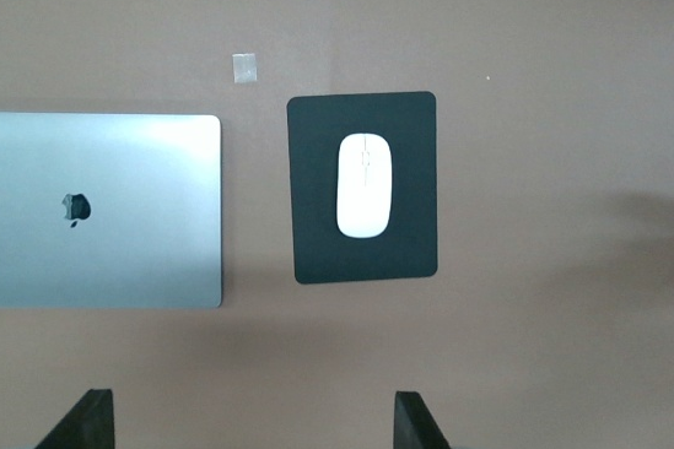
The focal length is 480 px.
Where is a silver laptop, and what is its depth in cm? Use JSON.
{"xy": [66, 210], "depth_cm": 51.0}
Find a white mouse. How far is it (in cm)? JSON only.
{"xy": [364, 191], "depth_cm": 52.7}
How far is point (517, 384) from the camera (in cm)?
56.8
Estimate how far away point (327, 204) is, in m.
0.531
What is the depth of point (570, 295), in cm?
55.6
